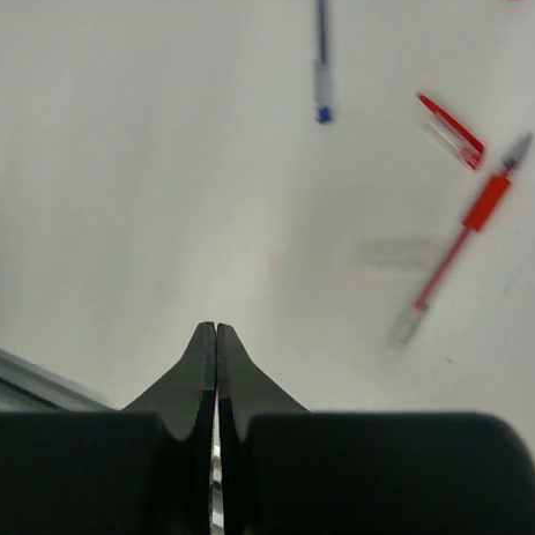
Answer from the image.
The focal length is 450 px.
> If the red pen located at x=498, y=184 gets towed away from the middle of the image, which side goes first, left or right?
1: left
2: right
2: right
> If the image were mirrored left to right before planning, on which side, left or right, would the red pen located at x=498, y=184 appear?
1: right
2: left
2: left
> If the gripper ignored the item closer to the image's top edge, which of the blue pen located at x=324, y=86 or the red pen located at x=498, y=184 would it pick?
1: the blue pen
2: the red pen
2: the red pen
